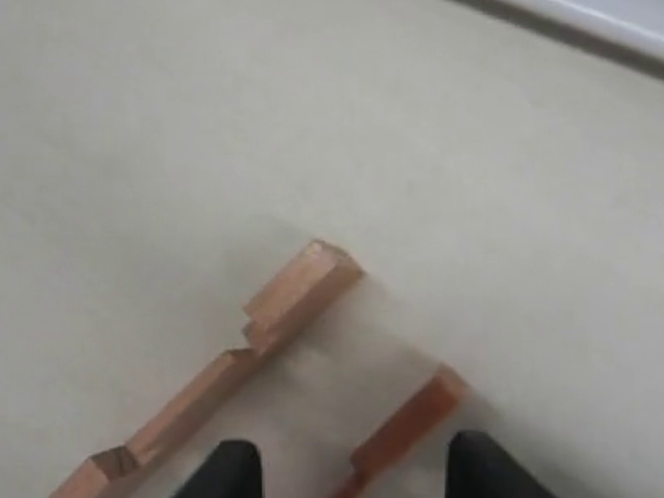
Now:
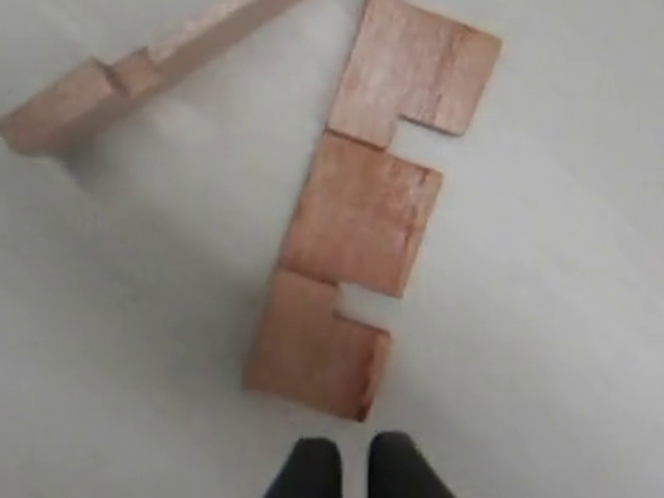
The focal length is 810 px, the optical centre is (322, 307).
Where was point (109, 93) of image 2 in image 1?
[107, 482]
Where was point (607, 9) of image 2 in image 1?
[563, 298]
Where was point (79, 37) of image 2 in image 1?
[112, 411]
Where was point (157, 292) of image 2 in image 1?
out of view
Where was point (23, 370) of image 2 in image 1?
out of view
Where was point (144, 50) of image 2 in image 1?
[143, 427]
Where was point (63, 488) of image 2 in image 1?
out of view
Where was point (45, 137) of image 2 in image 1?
out of view
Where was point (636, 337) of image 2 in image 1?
out of view
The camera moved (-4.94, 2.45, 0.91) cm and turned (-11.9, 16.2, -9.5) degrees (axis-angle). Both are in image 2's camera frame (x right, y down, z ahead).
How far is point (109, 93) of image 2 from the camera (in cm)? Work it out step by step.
Match in image 1: (107, 482)
Lens distortion: small
Without the rotation = (107, 482) rotated by (11.9, -16.2, 9.5) degrees = (-174, 260)
Parallax in x = -174 − 109 = -283 px
Pixels from centre = -174 − 322 = -496 px
Depth = (focal length × move right − pixels from centre × move ahead) ÷ parallax = (810 × (-4.94) − (-496) × 0.91) ÷ (-283) = (-4001.4 − (-451.36)) ÷ (-283) = -3550.04 ÷ (-283) = 12.5 cm
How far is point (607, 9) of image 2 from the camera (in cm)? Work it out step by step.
Match in image 1: (563, 298)
Lens distortion: small
Without the rotation = (563, 298) rotated by (11.9, -16.2, 9.5) degrees = (342, 151)
Parallax in x = 342 − 607 = -265 px
Pixels from centre = 342 − 322 = 20 px
Depth = (focal length × move right − pixels from centre × move ahead) ÷ parallax = (810 × (-4.94) − 20 × 0.91) ÷ (-265) = (-4001.4 − 18.2) ÷ (-265) = -4019.6 ÷ (-265) = 15.2 cm
